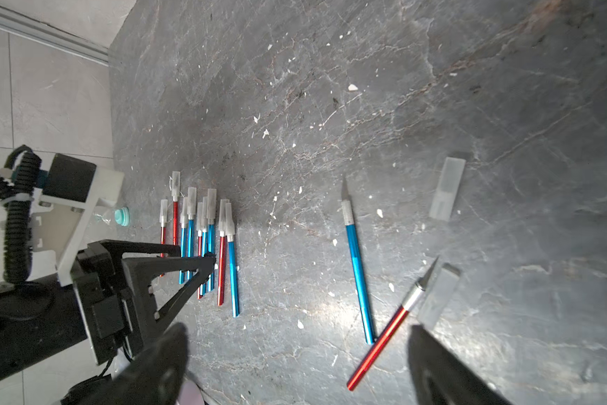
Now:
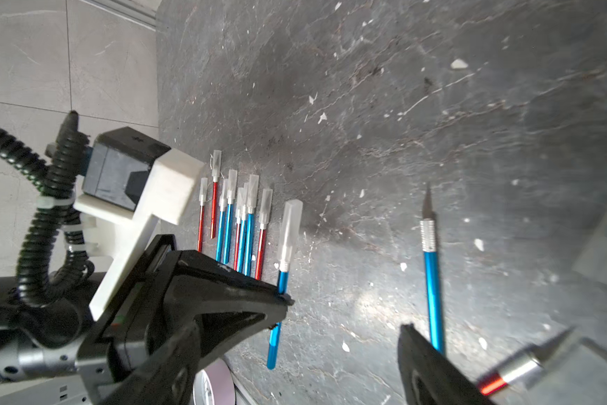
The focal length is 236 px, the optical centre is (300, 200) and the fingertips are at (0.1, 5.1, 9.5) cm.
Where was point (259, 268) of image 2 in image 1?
[221, 274]
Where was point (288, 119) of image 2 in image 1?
[238, 137]
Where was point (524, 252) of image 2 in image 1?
[405, 212]
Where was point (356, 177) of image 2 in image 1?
[294, 177]
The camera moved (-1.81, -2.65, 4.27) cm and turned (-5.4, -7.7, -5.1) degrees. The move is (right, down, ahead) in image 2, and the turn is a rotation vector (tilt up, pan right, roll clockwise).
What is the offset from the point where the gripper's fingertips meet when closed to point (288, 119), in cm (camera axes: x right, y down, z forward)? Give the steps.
In image 1: (238, 137)
Lens distortion: small
Corrected for the turn = (238, 137) rotated by (5.4, 7.7, 5.1) degrees = (276, 110)
Parallax in x = 276 - 288 = -12 px
Pixels from centre = 276 - 300 = -24 px
Depth = (focal length * move right - pixels from centre * move ahead) / parallax = (236 * (-1.81) - (-24) * 4.27) / (-12) = (-427.16 - (-102.48)) / (-12) = -324.68 / (-12) = 27.1 cm
Right of the camera ~ -1.5 cm
Down from the camera ~ -8.6 cm
Offset = (right, down, depth) - fingertips = (-1.5, -8.6, 27.1) - (0.1, 5.1, 9.5) = (-1.6, -13.7, 17.6) cm
Between the fingers? no
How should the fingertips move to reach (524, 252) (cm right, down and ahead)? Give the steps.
In image 1: (405, 212)
Lens distortion: small
Corrected for the turn = (405, 212) rotated by (5.4, 7.7, 5.1) degrees = (445, 201)
Parallax in x = 445 - 524 = -79 px
Pixels from centre = 445 - 300 = 145 px
Depth = (focal length * move right - pixels from centre * move ahead) / parallax = (236 * (-1.81) - 145 * 4.27) / (-79) = (-427.16 - 619.15) / (-79) = -1046.31 / (-79) = 13.2 cm
Right of the camera ~ 12.6 cm
Down from the camera ~ 2.7 cm
Offset = (right, down, depth) - fingertips = (12.6, 2.7, 13.2) - (0.1, 5.1, 9.5) = (12.5, -2.4, 3.7) cm
Between the fingers? no
